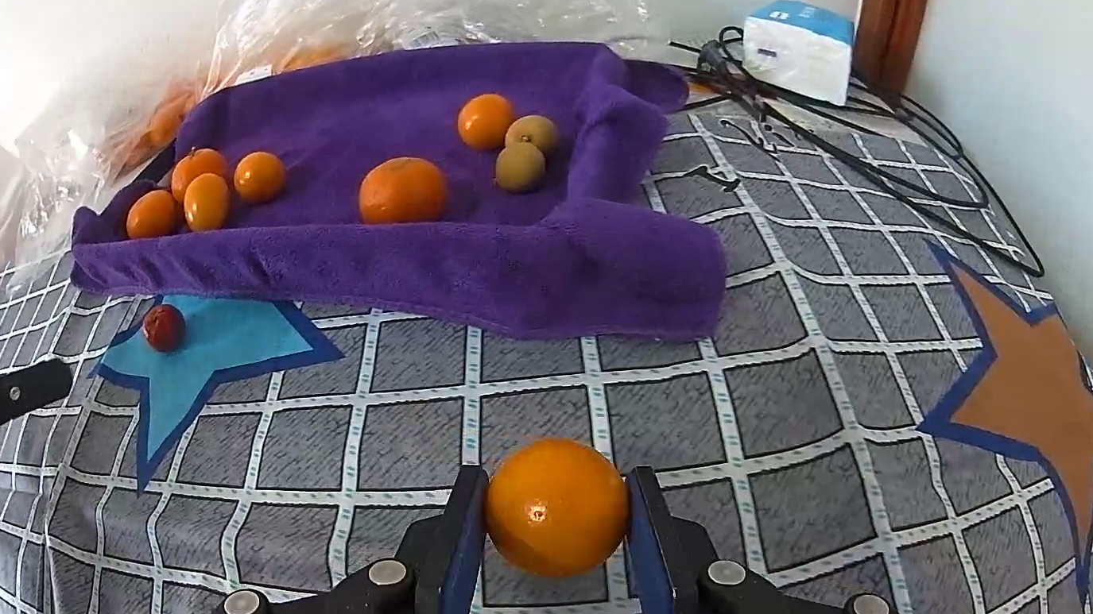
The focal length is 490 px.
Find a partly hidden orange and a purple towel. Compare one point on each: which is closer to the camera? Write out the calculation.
Partly hidden orange: at (557, 508), depth ≈ 9.8 cm
Purple towel: at (557, 260), depth ≈ 16.6 cm
Depths: 9.8 < 16.6
Closer to the camera: partly hidden orange
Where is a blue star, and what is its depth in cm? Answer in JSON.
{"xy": [235, 340], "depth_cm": 19.2}
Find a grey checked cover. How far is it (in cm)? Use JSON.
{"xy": [778, 433], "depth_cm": 15.1}
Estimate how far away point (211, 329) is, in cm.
19.7
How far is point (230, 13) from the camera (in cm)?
30.8
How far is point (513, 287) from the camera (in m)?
0.173
